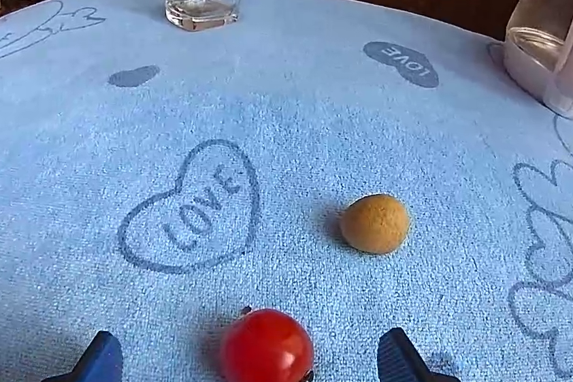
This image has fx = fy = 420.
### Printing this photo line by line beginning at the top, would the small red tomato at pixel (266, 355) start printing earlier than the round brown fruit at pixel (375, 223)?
no

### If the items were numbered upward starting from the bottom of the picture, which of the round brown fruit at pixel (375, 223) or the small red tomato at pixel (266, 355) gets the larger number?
the round brown fruit

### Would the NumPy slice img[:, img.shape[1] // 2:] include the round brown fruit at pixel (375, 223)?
yes

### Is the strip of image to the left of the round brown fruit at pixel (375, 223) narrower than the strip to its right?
no

